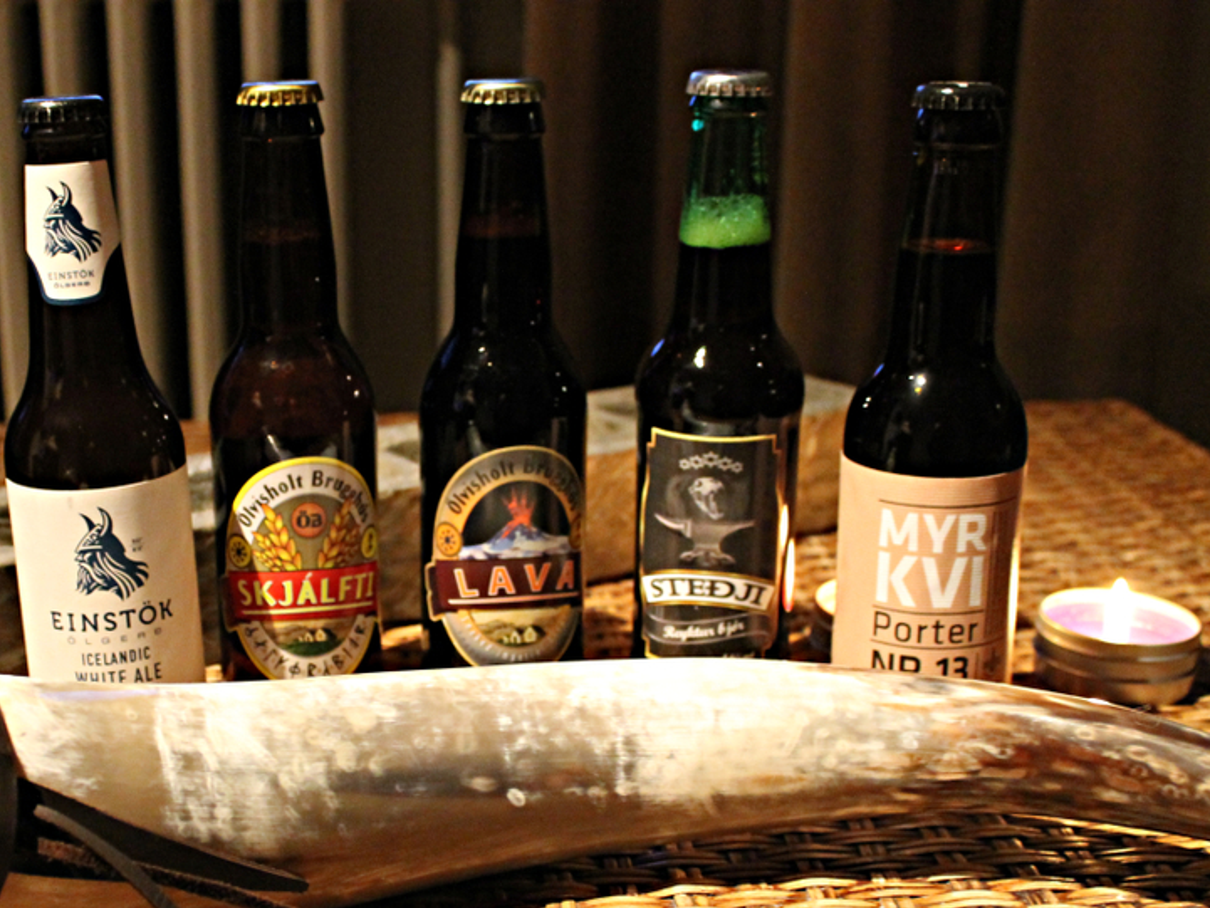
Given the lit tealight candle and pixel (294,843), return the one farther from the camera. the lit tealight candle
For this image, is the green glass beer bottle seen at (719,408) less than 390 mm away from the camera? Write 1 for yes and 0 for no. 0
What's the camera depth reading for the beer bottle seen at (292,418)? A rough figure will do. 800 mm
